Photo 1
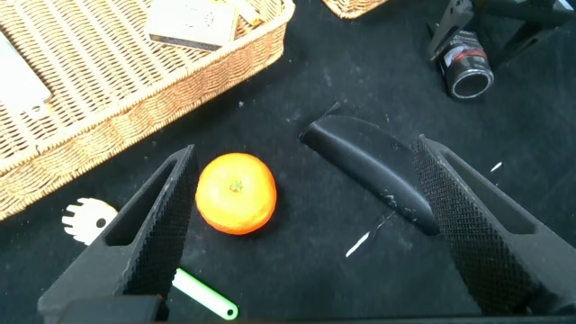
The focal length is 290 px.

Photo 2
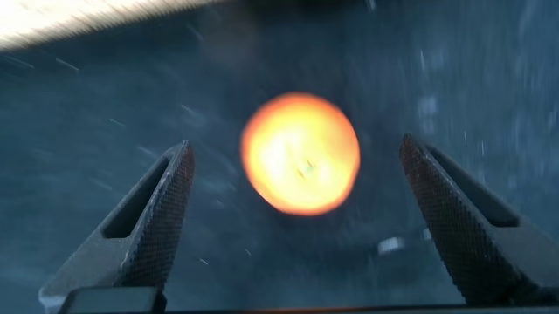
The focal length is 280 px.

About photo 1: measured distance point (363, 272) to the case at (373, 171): 10 centimetres
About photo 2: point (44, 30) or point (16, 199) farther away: point (16, 199)
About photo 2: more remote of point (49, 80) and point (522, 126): point (522, 126)
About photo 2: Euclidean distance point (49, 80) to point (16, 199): 10 centimetres
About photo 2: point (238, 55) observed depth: 19 centimetres
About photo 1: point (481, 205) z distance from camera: 8 centimetres
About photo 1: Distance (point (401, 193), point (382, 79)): 16 centimetres
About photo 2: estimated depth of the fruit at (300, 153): 16 centimetres
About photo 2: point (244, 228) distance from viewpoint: 23 centimetres
